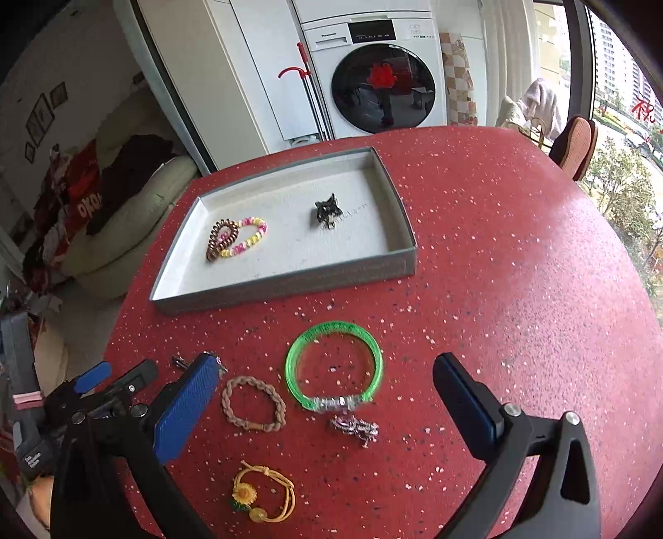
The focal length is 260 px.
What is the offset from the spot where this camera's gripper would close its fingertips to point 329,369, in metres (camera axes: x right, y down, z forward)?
(0.002, 0.031, 0.063)

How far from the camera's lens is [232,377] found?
20.7 centimetres

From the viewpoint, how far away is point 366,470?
139 millimetres

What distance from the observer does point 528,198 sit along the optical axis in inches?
9.46

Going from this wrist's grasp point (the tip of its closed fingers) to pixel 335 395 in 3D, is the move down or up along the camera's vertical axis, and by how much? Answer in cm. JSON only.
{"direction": "down", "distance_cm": 4.8}

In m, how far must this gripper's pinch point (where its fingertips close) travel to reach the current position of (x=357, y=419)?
0.074

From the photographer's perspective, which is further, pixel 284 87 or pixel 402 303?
pixel 284 87

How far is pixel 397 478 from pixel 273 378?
12.6 cm

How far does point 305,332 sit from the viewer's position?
201mm

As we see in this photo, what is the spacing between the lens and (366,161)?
1.098 feet

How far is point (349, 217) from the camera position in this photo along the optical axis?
11.14 inches

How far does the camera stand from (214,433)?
0.177 meters

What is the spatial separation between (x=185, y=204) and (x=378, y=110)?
101.5 cm

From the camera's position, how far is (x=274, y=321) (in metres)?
0.232

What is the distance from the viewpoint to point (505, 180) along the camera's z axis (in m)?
0.270

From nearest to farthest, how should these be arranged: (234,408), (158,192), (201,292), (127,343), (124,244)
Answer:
(234,408) < (201,292) < (127,343) < (158,192) < (124,244)

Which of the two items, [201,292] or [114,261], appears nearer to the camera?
[201,292]

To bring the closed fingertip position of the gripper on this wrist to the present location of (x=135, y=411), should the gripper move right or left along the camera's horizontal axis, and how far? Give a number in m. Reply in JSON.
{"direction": "left", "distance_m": 0.065}

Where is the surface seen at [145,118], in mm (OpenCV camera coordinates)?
(-1026, -943, 954)

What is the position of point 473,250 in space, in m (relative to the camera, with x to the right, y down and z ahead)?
(0.147, -0.032, 0.221)

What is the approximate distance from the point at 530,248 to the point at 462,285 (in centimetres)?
10.2

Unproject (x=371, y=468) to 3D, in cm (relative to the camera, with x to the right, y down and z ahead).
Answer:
(3.2, 12.7, 13.9)

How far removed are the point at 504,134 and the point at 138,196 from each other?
1243 millimetres

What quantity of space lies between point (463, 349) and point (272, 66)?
1.306 meters

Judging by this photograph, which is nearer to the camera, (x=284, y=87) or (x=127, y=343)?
(x=127, y=343)

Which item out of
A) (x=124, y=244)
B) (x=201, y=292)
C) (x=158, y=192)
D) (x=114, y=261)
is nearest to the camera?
(x=201, y=292)

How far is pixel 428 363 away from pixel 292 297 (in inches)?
5.38
